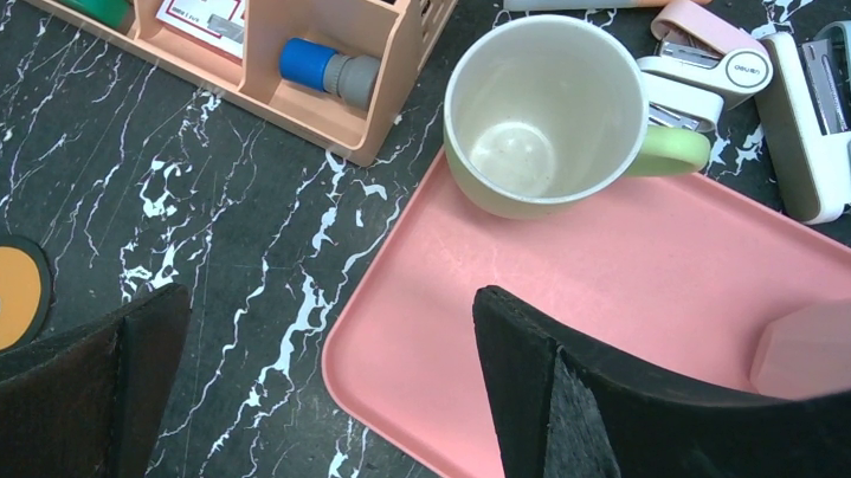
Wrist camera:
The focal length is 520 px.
Operator: Which side would I find the pink tray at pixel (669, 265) on relative to my fingers, left or right?
Robot: Right.
Operator: How much more must the gripper move forward for its fingers to be level with the pink tray? A rough figure will do.
Robot: Roughly 0.09 meters.
